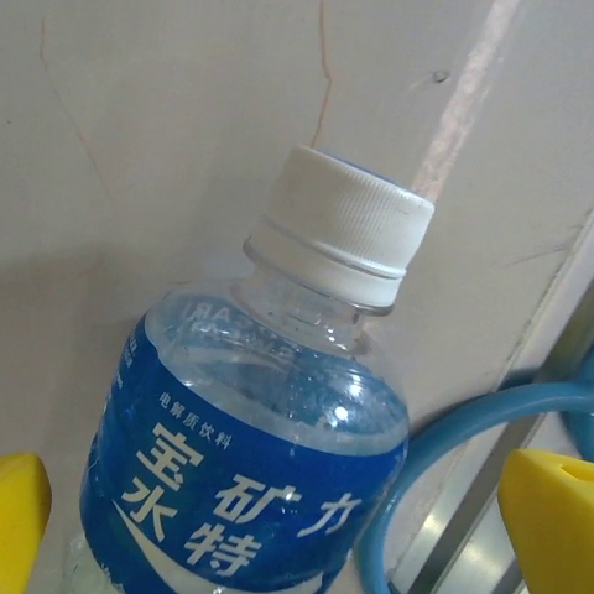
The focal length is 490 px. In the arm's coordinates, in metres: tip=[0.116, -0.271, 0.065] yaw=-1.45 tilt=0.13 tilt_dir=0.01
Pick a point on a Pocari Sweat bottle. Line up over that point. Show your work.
Pocari Sweat bottle: at (249, 444)
Going straight down, the gripper lands at: (273, 477)
Gap right in the picture ≈ -0.004 m
Gap up in the picture ≈ 0.017 m
Picture right, in the arm's axes = (cos(yaw), sin(yaw)) = (cos(-1.45), sin(-1.45)) = (0.121, -0.993)
Picture up, in the arm's axes = (-sin(yaw), cos(yaw)) = (0.993, 0.121)
Move = gap right * picture right + gap up * picture up = -0.004 * (0.121, -0.993) + 0.017 * (0.993, 0.121) = (0.016, 0.006) m
New position = tip + move = (0.116, -0.271) + (0.016, 0.006) = (0.132, -0.265) m
Length of the move = sqrt(0.016^2 + 0.006^2) = 0.017 m
Already lined up (within 0.02 m)? 0.017 < 0.02, so yes
